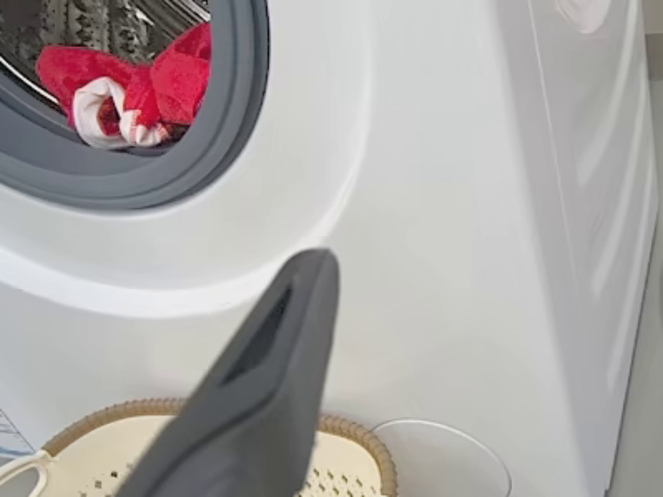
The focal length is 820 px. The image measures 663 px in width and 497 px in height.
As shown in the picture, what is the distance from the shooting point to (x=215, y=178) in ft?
1.78

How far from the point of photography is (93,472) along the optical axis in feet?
2.25

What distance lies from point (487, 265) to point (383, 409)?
0.17 metres

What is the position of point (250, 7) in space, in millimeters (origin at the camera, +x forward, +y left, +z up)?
(444, 44, 129)

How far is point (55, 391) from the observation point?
74.0cm

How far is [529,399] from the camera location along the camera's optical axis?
1.706 feet

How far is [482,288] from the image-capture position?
1.562 feet

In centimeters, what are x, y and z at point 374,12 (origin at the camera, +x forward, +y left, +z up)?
(39.3, -2.0, 11.5)

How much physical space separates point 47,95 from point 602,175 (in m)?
0.43

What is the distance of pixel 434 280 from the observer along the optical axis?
48.6cm

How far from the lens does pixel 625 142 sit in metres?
0.70

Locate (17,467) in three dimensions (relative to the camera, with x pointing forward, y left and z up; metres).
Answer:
(0.647, 0.227, -0.159)

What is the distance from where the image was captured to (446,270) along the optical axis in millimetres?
477

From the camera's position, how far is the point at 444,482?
0.61 metres

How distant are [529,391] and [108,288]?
1.054 ft

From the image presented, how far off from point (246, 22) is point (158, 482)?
0.40 metres
